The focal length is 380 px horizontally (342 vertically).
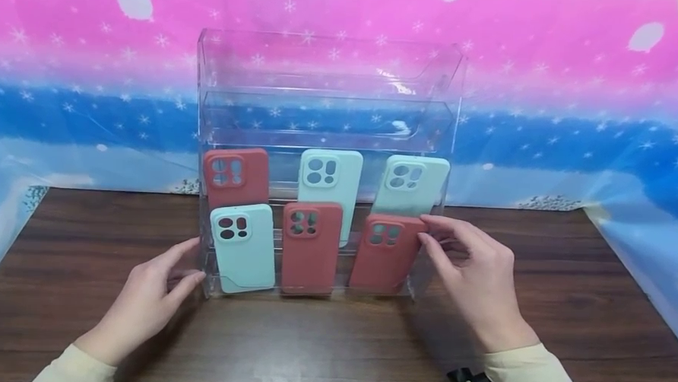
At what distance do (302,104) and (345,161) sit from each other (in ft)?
0.449

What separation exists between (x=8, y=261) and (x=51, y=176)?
16.7 centimetres

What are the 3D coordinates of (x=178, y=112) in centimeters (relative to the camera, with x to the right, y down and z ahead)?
(-22.9, -12.4, 52.0)

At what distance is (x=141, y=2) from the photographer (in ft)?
1.336

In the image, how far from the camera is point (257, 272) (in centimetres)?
51.3

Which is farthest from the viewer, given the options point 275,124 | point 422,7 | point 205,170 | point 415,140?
point 415,140

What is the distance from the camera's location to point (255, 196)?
46.1 cm

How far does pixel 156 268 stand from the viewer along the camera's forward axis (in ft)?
1.331

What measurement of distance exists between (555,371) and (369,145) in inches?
15.30

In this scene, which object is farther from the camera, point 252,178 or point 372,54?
point 372,54

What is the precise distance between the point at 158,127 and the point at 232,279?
0.889 feet

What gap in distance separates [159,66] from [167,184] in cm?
23.9

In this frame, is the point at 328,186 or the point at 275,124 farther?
the point at 275,124

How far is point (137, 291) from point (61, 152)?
337 millimetres

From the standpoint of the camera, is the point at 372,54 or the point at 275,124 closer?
the point at 372,54

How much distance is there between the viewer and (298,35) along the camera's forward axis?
46.2 cm

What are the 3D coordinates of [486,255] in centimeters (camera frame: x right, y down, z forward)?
(15.0, 7.4, 41.4)

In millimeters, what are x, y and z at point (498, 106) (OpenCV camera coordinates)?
(235, -140, 601)

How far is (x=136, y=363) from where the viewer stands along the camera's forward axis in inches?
17.32

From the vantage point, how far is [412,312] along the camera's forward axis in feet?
1.878

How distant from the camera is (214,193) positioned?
0.448 meters

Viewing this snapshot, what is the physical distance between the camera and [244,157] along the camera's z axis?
0.435 m

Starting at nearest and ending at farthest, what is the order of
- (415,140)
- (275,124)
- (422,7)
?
(422,7) < (275,124) < (415,140)
